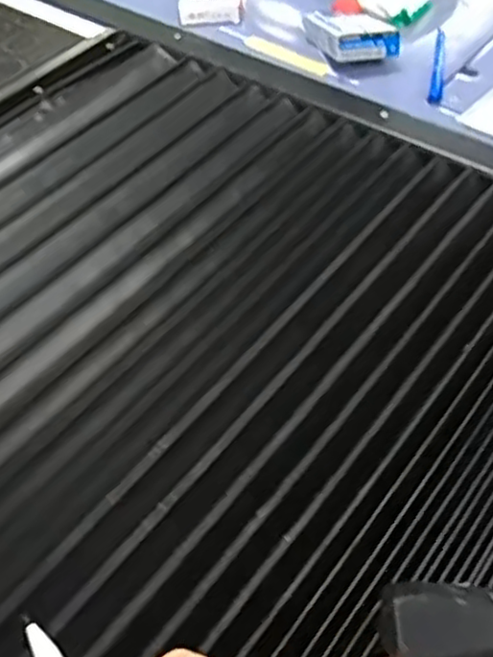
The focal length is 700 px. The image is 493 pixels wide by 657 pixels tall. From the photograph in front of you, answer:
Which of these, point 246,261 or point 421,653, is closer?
point 421,653

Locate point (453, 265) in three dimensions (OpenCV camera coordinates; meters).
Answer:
(0.174, -0.054, 0.583)

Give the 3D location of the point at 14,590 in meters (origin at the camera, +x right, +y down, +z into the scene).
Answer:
(-0.143, 0.161, 0.442)

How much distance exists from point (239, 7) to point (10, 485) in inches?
23.52

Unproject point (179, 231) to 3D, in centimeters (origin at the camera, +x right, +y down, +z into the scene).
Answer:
(-5.8, -8.6, 61.8)

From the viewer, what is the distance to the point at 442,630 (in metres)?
0.298

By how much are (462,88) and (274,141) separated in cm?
20.1

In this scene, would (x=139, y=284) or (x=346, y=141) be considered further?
(x=346, y=141)

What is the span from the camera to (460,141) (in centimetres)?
64.2

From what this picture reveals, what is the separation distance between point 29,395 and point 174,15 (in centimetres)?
51.3

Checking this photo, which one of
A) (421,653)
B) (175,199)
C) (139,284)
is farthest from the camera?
(175,199)

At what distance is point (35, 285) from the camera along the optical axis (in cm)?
59.3

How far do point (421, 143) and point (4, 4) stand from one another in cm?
55.7

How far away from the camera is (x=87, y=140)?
0.705 m

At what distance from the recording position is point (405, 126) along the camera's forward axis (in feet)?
2.201

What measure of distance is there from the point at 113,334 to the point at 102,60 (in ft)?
1.320

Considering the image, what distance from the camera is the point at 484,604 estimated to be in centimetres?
30.8

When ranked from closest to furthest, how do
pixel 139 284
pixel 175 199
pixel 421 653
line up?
pixel 421 653 → pixel 139 284 → pixel 175 199

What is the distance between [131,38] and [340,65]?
251mm

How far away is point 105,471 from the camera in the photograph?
1.592ft

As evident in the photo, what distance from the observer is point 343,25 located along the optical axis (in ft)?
2.417

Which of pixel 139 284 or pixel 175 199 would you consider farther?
pixel 175 199

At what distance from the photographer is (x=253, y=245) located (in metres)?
0.606
